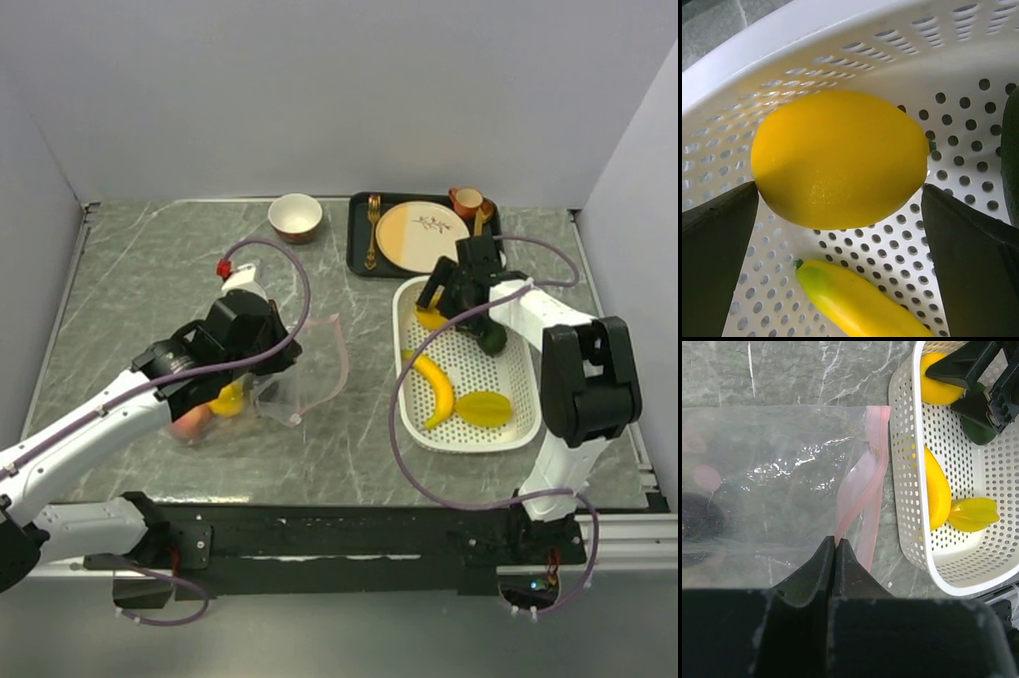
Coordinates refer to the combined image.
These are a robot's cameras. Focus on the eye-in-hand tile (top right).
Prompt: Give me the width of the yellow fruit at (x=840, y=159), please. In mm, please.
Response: 85

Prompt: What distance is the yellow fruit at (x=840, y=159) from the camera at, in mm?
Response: 132

